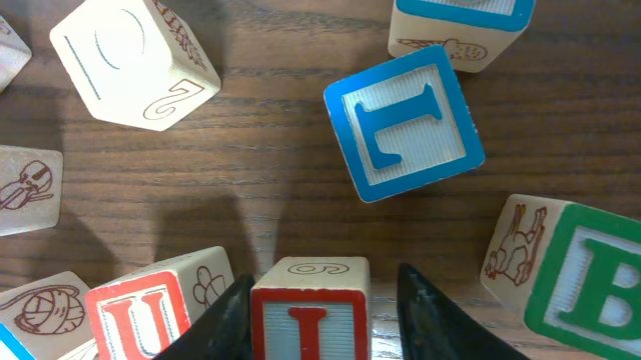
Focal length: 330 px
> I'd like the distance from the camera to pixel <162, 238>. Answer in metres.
The depth is 0.120 metres.
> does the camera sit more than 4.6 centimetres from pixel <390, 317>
Yes.
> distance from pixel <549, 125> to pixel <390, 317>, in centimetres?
About 7.8 centimetres apart.
